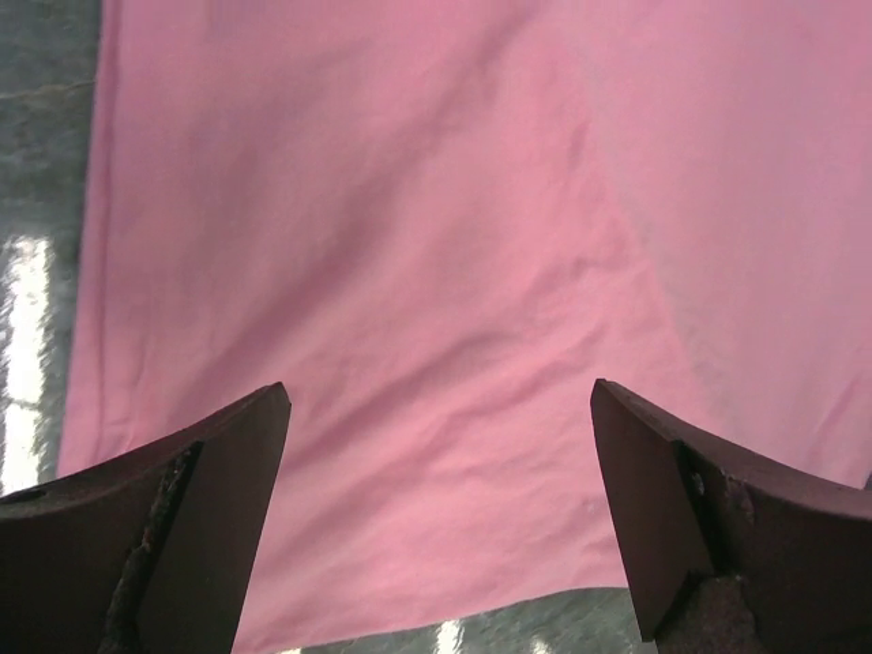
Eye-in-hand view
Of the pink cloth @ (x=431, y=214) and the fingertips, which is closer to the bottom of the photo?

the fingertips

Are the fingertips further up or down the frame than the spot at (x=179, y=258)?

down

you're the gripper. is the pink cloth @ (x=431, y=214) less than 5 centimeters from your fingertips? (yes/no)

no

